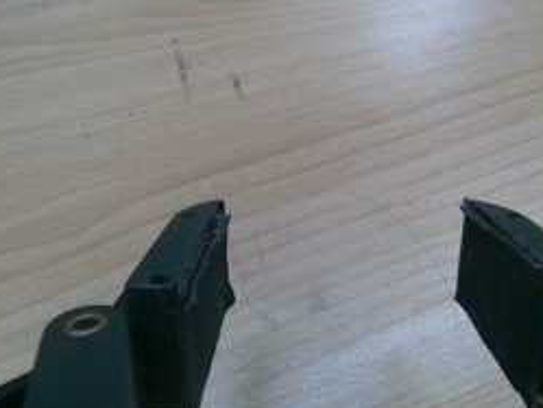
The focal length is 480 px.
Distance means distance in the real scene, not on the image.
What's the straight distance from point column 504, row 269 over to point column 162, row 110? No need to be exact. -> around 153 millimetres
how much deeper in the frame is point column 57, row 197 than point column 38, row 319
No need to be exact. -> around 25 millimetres
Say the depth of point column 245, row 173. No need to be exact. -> around 178 millimetres
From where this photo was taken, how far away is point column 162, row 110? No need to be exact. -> around 199 millimetres
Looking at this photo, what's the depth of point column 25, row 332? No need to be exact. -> around 151 millimetres
